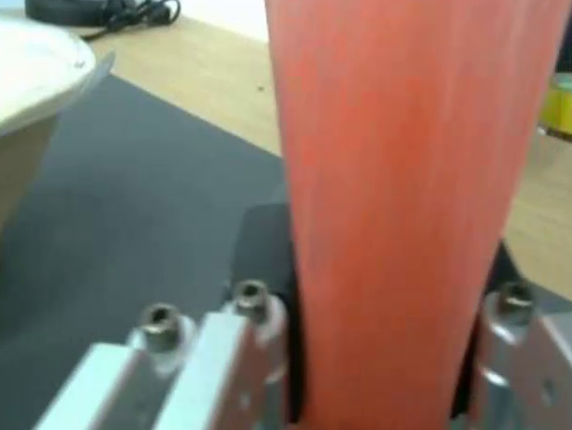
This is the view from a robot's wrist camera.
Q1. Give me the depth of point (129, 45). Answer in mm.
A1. Maybe 598 millimetres.

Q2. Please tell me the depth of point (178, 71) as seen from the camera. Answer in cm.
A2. That's 52 centimetres.

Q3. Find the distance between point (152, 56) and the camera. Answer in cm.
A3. It's roughly 56 centimetres from the lens.

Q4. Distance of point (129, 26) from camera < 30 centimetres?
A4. no

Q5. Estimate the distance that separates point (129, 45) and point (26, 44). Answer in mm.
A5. About 400 millimetres apart.

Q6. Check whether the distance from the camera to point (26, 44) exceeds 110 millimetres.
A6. yes

